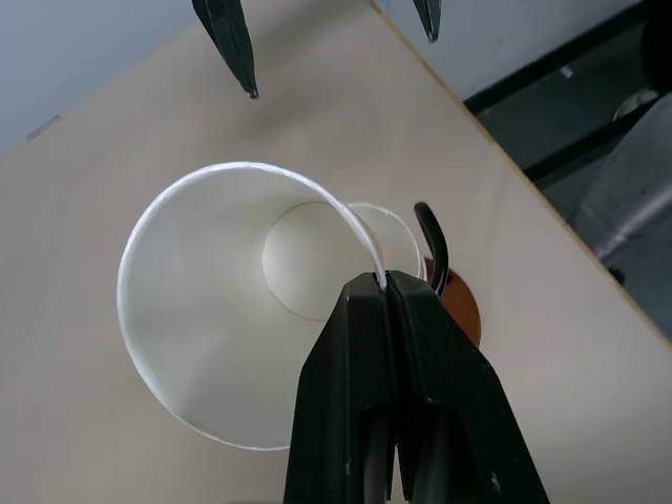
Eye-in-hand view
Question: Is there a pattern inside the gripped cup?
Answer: No, the inside of the gripped cup is plain, with no visible pattern.

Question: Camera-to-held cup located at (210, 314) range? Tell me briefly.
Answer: 13.3 cm.

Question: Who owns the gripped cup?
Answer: Can't tell from the photo.

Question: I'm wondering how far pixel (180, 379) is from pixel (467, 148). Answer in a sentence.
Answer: It's about 28.9 cm.

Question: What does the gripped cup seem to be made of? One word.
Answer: Plastic

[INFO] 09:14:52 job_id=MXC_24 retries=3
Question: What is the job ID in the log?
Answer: The job ID in the log is MXC_24.

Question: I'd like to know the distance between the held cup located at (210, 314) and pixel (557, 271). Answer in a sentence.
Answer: They're about 23.4 cm apart.

